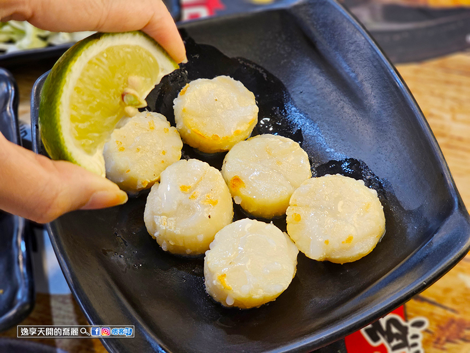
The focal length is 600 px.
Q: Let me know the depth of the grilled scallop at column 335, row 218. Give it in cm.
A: 18.3cm
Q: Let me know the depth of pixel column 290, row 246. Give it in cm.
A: 18.1cm
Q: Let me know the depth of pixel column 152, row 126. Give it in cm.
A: 19.8cm
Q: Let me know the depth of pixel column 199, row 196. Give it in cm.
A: 18.2cm
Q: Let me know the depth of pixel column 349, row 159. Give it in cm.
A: 20.6cm
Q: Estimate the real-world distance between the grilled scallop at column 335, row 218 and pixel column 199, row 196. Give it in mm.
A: 42mm
